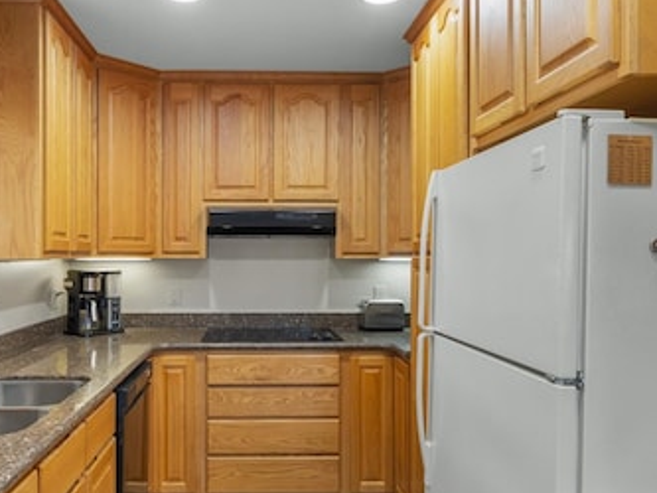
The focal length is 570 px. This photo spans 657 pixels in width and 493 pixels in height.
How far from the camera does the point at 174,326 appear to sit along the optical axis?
355 cm

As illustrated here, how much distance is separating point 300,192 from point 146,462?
169 cm

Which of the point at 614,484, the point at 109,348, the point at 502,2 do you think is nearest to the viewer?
the point at 614,484

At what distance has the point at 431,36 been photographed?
2.51 metres

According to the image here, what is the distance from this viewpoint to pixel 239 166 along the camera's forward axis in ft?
10.9

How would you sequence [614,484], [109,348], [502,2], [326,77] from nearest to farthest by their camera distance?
[614,484] < [502,2] < [109,348] < [326,77]

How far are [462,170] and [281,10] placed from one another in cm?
127

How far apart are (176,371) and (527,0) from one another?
226 cm

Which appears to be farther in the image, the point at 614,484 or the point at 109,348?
the point at 109,348

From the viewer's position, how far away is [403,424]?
9.63ft

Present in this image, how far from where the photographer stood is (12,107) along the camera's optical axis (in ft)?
7.23

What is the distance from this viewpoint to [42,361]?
2327 mm

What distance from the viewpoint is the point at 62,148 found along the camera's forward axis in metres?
2.51

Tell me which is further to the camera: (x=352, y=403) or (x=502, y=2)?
(x=352, y=403)

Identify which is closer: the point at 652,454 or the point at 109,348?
the point at 652,454

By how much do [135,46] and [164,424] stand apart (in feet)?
6.42

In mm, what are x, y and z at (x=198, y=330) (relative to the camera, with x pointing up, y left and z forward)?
(-527, 827, 3514)

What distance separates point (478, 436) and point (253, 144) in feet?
7.42

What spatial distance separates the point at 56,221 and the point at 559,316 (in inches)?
81.7

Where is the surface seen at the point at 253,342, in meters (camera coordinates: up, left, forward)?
(-0.52, 0.42, 3.07)

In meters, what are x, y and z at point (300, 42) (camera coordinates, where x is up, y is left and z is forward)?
(1.01, 0.15, 2.90)

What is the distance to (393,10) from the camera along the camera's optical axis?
8.44 feet

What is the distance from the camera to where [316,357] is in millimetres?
3047
